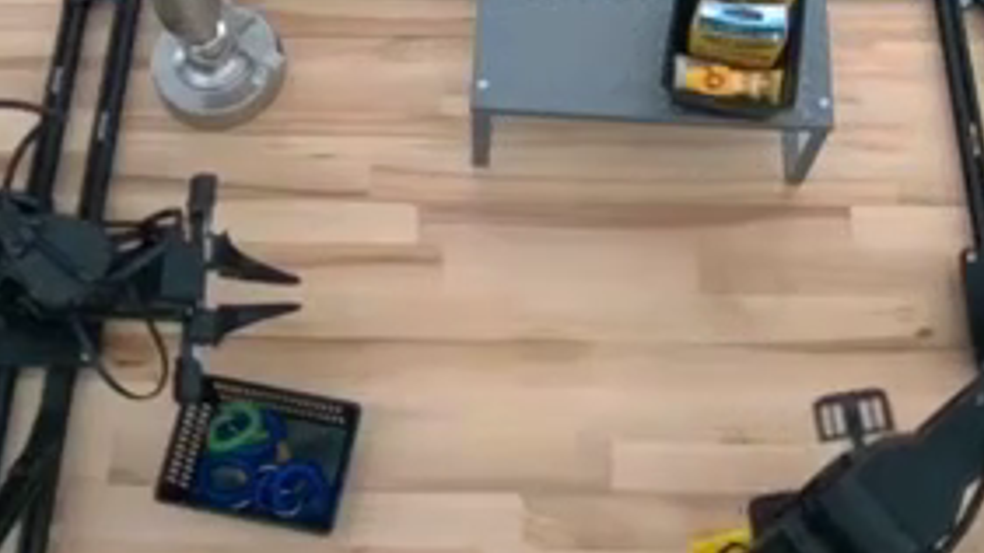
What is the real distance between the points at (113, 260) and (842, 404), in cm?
56.4
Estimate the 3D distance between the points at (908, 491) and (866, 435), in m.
0.187
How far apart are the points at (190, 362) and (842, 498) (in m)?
0.493
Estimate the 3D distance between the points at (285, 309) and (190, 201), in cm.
11.7
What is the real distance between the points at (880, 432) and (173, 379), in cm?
53.0
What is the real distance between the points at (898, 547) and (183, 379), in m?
0.525
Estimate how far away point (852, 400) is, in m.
0.818
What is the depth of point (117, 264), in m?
0.866
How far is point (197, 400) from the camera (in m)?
0.855
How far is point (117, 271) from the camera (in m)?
0.863
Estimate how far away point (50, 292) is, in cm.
77.6
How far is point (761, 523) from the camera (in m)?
0.797
